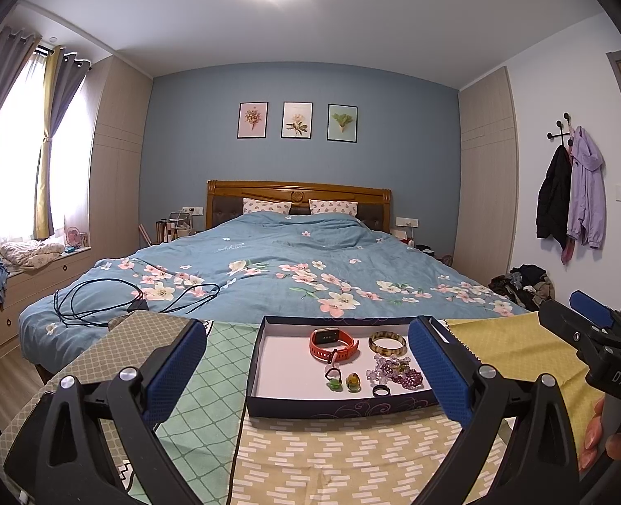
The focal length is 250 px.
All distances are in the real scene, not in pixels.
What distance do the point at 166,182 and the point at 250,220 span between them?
4.045ft

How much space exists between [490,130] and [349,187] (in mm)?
1583

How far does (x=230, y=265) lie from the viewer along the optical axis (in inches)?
38.72

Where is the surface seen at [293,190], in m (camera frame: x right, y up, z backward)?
(-0.162, 0.582, -2.343)

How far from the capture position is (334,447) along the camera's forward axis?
0.615 ft

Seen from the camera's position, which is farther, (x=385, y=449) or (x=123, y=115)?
(x=123, y=115)

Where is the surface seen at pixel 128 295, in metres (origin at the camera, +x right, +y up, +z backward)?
(-0.565, -0.136, -0.626)

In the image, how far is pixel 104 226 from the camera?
1.844m

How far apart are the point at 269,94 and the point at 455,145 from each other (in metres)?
2.100

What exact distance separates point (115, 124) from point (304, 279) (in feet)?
8.300

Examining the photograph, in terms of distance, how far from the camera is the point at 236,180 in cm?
238.8

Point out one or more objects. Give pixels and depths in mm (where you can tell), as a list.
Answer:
- orange watch [332,343]: 381 mm
- black cable [111,300]
- blue floral duvet [304,271]
- dark blue shallow box [287,404]: 217 mm
- brown bangle [387,343]
- black ring [381,391]

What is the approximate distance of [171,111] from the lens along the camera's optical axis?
220.6 centimetres

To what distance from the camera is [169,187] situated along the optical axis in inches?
93.83

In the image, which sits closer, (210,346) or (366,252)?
(210,346)

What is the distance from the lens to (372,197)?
2362 mm

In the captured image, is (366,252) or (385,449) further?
(366,252)

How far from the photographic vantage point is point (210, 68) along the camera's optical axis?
2118 millimetres
